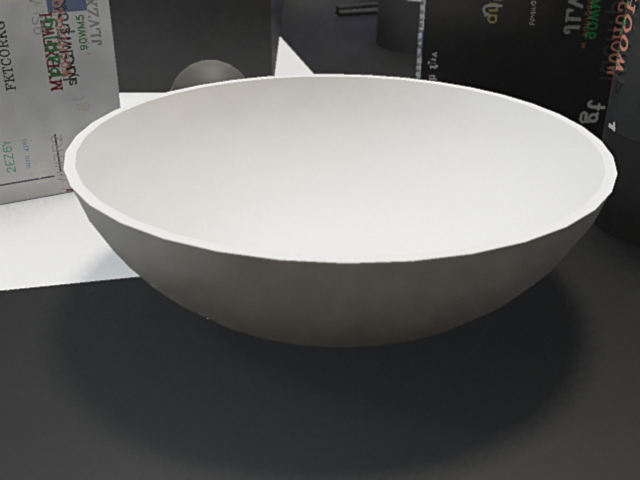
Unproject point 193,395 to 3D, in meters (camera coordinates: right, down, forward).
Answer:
(-0.034, 0.042, 0.202)

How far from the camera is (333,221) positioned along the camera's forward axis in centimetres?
29.1

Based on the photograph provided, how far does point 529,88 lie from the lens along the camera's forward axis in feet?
1.224

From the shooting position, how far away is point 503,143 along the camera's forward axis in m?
0.277

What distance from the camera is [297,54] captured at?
0.578 m

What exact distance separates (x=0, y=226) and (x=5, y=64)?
0.210 ft

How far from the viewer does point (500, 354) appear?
220 millimetres

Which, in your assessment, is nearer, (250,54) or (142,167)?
(142,167)

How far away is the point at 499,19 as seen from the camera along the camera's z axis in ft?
1.185

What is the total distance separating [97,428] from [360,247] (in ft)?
0.389

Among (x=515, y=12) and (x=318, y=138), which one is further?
(x=515, y=12)

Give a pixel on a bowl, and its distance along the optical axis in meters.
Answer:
[339,200], 0.298 meters

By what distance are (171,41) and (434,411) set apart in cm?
33.5

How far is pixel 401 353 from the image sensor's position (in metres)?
0.220

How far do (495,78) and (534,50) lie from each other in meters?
0.023

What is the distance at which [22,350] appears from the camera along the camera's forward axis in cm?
22.0

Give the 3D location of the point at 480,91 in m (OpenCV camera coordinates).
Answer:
(0.062, -0.057, 0.287)

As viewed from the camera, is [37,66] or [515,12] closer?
[37,66]
